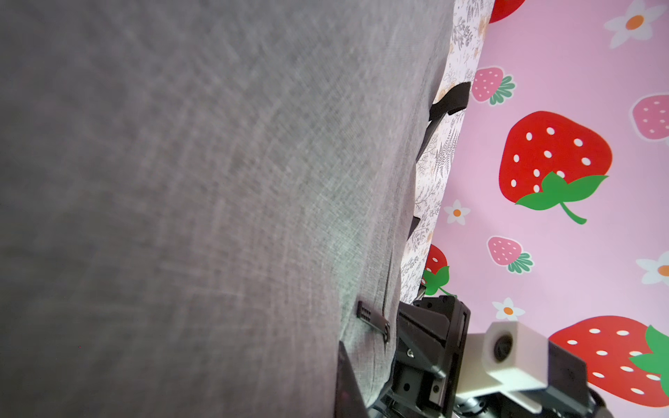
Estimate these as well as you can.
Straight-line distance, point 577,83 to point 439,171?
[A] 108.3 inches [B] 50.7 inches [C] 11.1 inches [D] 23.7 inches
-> C
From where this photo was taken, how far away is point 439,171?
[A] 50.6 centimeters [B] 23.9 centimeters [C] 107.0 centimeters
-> A
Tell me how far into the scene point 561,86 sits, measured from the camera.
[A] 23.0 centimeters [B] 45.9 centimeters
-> B
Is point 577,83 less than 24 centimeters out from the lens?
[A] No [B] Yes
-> A
